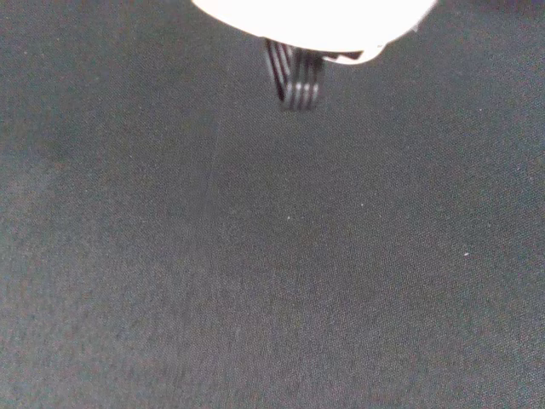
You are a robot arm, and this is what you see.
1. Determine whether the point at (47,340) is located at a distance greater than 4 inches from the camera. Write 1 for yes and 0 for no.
1
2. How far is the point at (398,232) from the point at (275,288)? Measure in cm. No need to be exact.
5
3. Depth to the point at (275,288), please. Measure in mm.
211
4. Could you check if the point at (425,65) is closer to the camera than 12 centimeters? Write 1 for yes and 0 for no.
0
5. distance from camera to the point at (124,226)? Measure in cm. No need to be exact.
22
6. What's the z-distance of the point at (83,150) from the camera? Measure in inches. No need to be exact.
9
